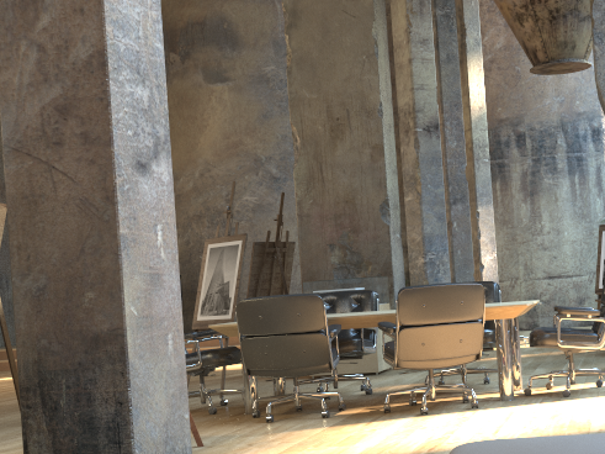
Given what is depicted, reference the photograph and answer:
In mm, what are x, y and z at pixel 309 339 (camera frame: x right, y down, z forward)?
(54, 786, 7549)

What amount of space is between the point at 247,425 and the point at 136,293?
86.3 inches

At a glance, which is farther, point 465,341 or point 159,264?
point 465,341

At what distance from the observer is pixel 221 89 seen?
65.4 feet

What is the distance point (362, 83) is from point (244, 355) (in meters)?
5.54

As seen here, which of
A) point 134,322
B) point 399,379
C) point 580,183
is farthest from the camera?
point 580,183

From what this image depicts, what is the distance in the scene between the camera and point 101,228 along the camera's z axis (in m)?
5.65

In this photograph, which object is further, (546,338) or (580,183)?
(580,183)

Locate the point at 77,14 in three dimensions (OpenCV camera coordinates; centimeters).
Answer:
(-113, -107, 573)

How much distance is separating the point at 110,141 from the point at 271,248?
7.39 metres

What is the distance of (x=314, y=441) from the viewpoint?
255 inches

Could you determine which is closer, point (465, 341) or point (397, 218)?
point (465, 341)

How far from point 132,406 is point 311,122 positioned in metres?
7.43

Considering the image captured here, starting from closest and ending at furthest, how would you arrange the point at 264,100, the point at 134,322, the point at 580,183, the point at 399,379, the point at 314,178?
the point at 134,322, the point at 399,379, the point at 314,178, the point at 580,183, the point at 264,100

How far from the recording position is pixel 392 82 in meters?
21.0

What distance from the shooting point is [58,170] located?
573 centimetres

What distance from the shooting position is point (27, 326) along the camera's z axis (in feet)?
18.9

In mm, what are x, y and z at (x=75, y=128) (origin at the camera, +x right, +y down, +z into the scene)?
(-1141, -493, 5710)

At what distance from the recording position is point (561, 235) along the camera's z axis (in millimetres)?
18083

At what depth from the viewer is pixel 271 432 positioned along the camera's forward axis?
7.07 m

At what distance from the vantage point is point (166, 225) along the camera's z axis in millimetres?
6185

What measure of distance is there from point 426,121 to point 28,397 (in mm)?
6606

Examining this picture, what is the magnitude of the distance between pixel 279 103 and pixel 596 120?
5705 millimetres
